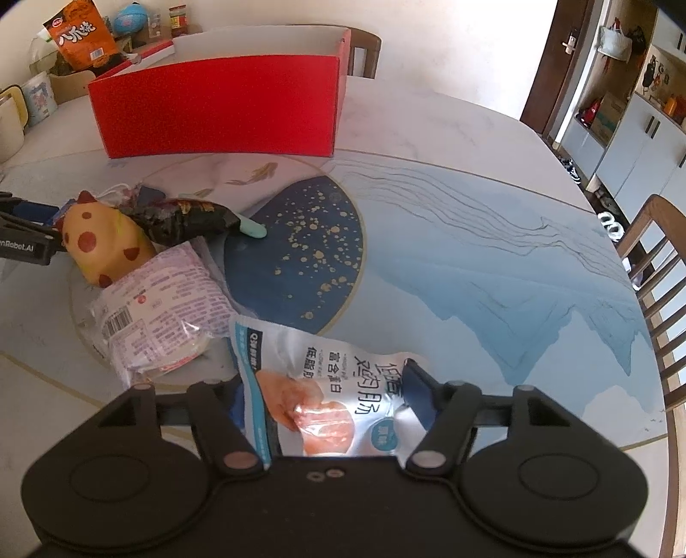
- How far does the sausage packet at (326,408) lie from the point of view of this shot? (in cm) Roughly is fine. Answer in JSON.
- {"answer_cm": 11}
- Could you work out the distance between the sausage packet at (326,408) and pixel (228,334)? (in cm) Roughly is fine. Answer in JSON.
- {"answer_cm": 7}
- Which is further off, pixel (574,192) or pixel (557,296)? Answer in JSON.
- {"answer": "pixel (574,192)"}
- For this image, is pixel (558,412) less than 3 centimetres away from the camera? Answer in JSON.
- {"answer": false}
